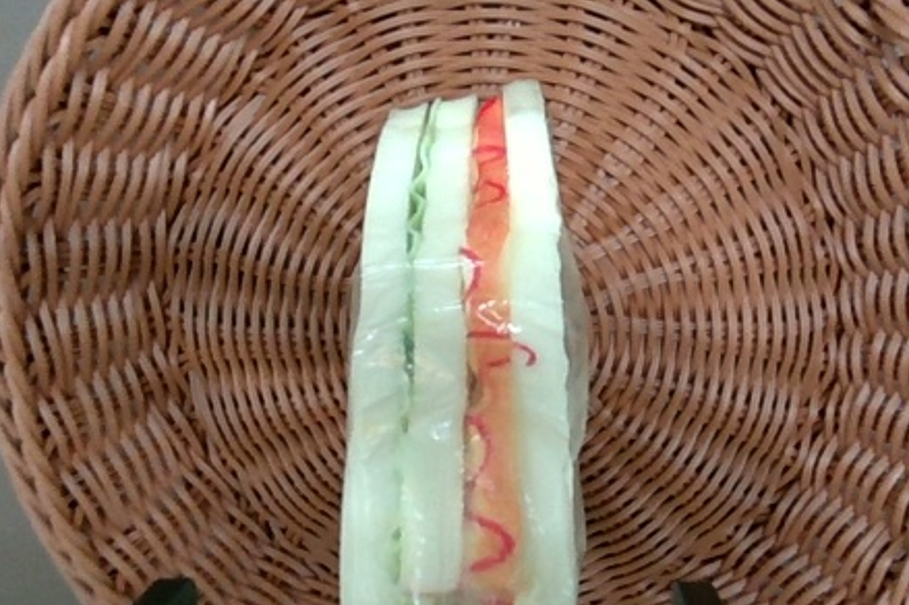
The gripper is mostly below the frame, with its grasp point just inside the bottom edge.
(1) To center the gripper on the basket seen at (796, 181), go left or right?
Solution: right
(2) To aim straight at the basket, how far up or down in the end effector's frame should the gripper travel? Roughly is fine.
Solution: up: 3 inches
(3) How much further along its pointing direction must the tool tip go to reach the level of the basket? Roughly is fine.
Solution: 4 inches
